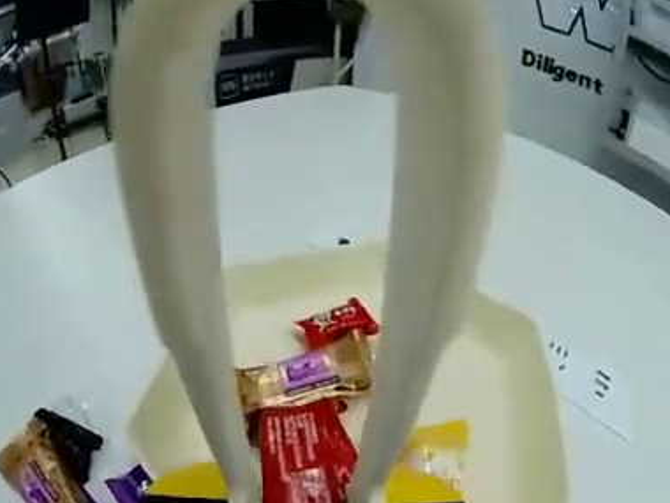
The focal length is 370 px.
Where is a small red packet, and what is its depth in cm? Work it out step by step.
Position in the image: (325, 327)
Edge pixels: (306, 340), (369, 313)
Span in pixels = sqrt((369 - 306)**2 + (340 - 313)**2) = 69 px
True span ~ 4.0 cm
Depth = focal length * true span / span in pixels = 370 * 4.0 / 69 = 21.4 cm
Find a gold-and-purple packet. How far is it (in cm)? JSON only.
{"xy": [337, 367], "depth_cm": 18.3}
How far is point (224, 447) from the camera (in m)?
0.063
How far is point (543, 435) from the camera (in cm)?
14.4
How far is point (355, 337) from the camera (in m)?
0.199
